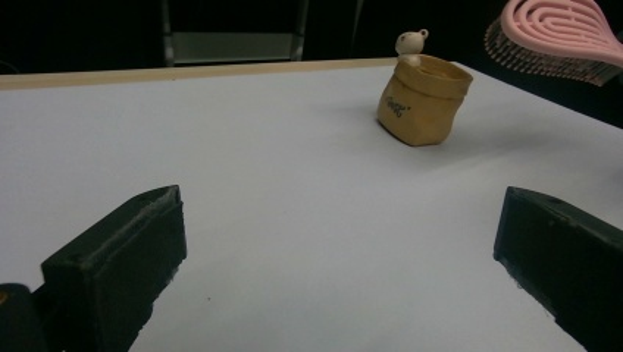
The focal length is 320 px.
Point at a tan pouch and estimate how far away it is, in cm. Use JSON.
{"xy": [425, 99], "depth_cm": 31.2}
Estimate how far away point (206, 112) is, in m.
0.335
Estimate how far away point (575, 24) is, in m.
0.252
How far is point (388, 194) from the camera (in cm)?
27.3
